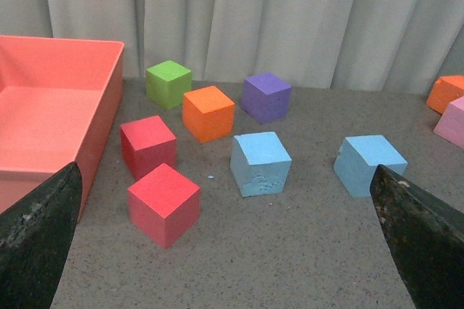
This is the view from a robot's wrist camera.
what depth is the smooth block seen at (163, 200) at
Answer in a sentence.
The distance between the camera and the smooth block seen at (163, 200) comes out to 14.8 inches.

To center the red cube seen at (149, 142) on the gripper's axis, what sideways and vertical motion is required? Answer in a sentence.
It's 2.6 inches to the left and 7.7 inches down in the gripper's frame.

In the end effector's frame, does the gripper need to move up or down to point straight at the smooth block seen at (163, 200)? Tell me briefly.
Move the gripper down.

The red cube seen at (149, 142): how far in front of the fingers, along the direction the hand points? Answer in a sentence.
Along the gripper's pointing direction, the red cube seen at (149, 142) lies ahead of the fingertips by 11.7 inches.

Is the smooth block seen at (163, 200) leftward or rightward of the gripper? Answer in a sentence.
The side of the gripper that the smooth block seen at (163, 200) is on is the left.

